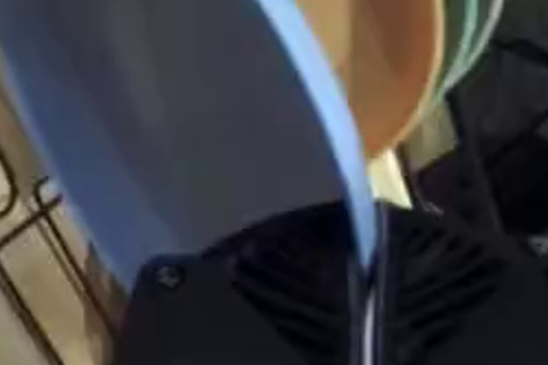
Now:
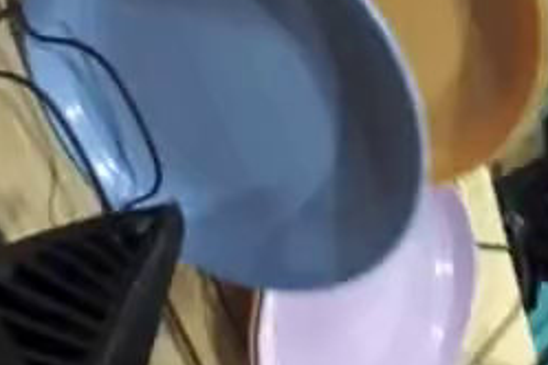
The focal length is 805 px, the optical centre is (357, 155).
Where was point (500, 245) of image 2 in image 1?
hidden
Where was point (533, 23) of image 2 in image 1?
out of view
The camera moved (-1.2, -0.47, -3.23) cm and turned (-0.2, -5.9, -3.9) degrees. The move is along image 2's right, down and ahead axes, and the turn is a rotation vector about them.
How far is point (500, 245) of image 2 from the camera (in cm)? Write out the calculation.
Same point in image 1: hidden, so can't triangulate
Depth by eye ≈ 59.0 cm
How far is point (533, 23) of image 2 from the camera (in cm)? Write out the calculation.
Same point in image 1: out of view, so can't triangulate
Depth by eye ≈ 31.1 cm
